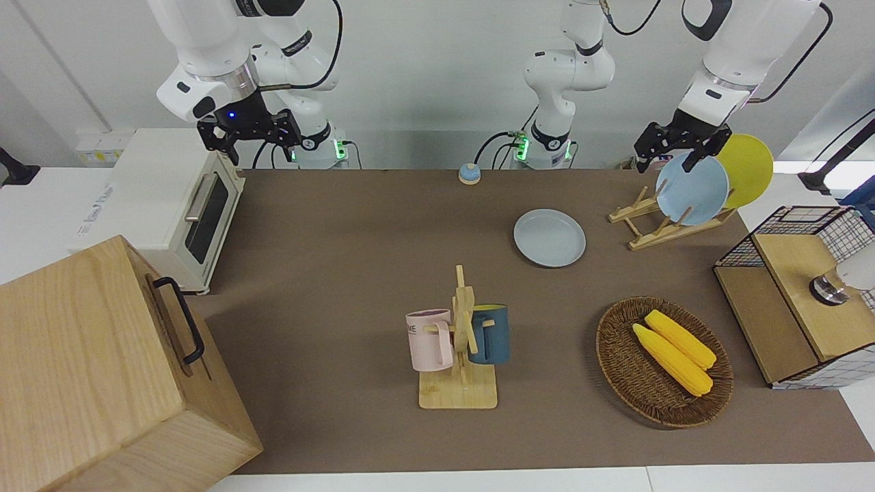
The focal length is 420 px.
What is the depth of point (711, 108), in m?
0.606
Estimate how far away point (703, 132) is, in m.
0.682
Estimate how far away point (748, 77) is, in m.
0.592
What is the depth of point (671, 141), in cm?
73.0
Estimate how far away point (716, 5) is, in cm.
58.2
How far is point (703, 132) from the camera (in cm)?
68.3
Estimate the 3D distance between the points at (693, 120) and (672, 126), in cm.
3.9
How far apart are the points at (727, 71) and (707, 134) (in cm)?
11.4
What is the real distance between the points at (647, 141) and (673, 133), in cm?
4.1
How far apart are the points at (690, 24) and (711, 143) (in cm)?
23.3
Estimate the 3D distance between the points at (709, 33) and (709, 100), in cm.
9.4
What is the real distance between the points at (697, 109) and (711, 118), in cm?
2.3
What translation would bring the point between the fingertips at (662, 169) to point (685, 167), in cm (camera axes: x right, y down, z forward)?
4.3, -0.3, -0.4
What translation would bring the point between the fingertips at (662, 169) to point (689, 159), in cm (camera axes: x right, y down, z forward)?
4.3, -1.6, -1.3
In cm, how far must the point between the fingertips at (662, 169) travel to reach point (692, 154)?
5.5
